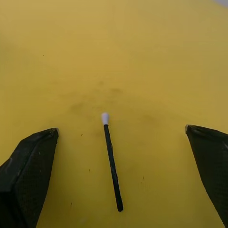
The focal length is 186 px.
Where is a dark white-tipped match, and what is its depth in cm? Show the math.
Pixel: (111, 161)
Edge pixels: (104, 112), (119, 211)
Size in the image = sqrt((119 - 104)**2 + (211 - 112)**2) = 100 px
Physical size ~ 5.5 cm
Distance from the camera = focal length * physical size / size in the image = 186 * 5.5 / 100 = 10.2 cm
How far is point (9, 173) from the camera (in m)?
0.061
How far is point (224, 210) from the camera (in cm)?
7.0
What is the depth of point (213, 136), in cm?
7.9
